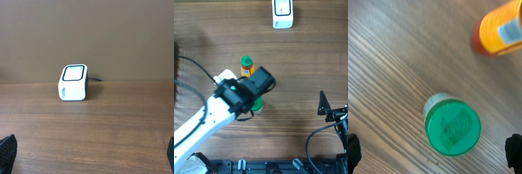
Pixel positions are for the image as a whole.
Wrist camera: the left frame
- What lateral correction lines the TCP up with the white barcode scanner at pixel 73,83, in millimetres? Use a full sentence.
- To be in line with the white barcode scanner at pixel 73,83, the fingertips should slide 63 mm left.
